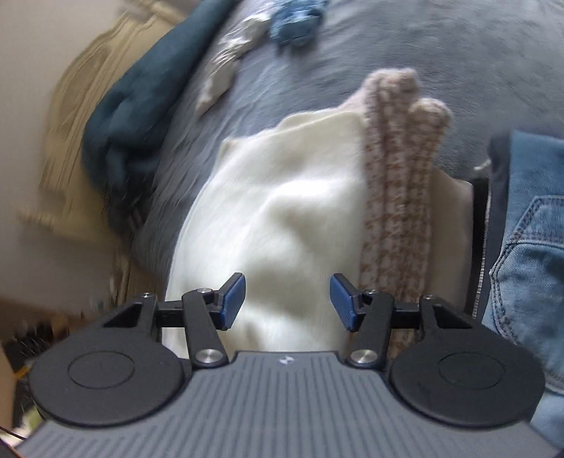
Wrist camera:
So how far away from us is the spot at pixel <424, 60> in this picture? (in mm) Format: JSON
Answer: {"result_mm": 277}
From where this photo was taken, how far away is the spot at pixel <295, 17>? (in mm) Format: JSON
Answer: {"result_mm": 520}
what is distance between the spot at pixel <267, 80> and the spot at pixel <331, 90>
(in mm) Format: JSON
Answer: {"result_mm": 243}
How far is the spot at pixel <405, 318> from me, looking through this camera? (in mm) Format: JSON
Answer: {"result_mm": 84}
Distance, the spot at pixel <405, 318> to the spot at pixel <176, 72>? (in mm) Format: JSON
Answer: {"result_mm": 1462}
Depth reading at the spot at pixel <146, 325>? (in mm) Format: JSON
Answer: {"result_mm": 71}
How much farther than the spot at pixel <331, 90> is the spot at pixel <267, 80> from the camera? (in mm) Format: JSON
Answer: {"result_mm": 171}
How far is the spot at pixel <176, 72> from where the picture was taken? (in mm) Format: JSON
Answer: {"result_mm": 1128}
